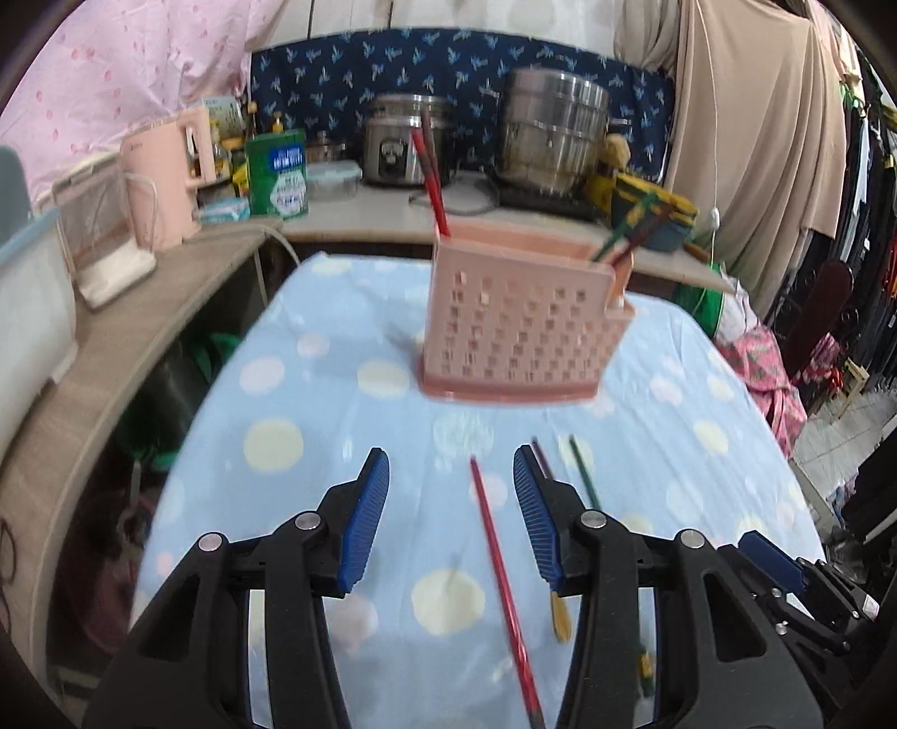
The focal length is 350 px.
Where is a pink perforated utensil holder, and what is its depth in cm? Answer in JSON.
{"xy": [527, 320], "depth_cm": 26.5}
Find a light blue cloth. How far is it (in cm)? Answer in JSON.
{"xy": [677, 441], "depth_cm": 29.7}
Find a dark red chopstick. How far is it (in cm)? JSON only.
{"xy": [515, 636], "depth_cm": 16.4}
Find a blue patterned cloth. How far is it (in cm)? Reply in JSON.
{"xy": [322, 82], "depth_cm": 77.7}
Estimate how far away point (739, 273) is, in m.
0.977
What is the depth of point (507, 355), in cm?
28.4
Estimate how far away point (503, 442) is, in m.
0.282
